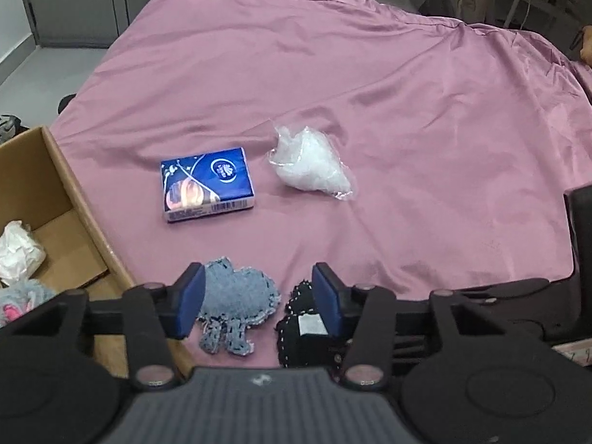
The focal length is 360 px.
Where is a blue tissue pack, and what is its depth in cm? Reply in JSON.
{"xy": [206, 184], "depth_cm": 28.7}
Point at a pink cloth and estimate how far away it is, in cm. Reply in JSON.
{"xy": [463, 130], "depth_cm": 36.4}
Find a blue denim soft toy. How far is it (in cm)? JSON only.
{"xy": [243, 297], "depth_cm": 23.5}
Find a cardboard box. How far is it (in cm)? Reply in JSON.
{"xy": [24, 180], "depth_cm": 22.1}
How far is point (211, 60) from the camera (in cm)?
41.3
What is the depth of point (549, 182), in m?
0.30
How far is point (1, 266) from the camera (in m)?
0.21
